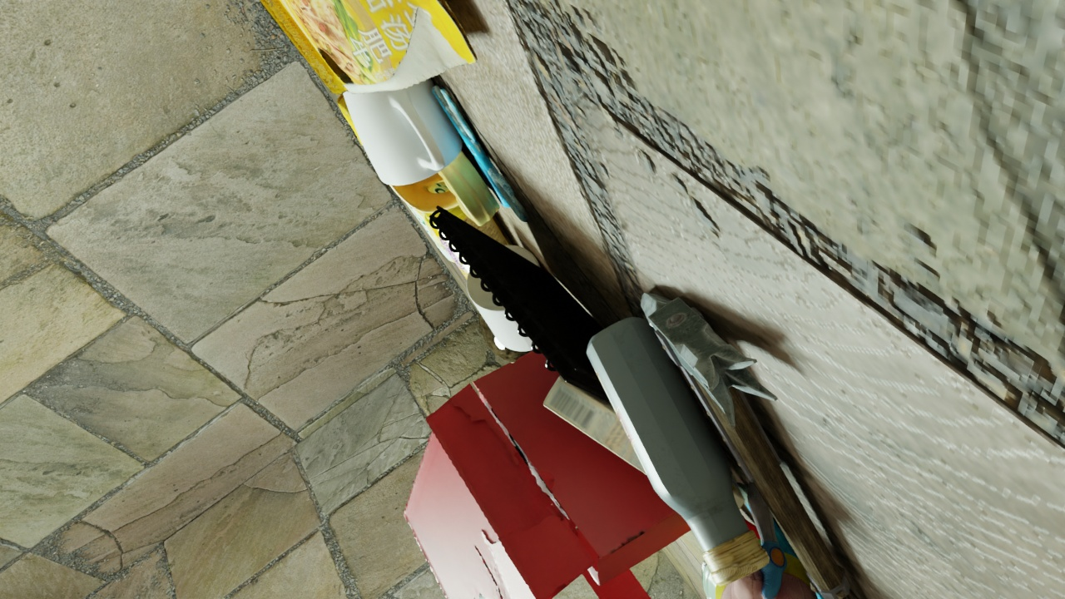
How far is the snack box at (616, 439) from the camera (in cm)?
55.8
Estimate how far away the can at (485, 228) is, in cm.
85.1
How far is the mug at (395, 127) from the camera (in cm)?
64.4
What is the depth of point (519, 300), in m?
0.614
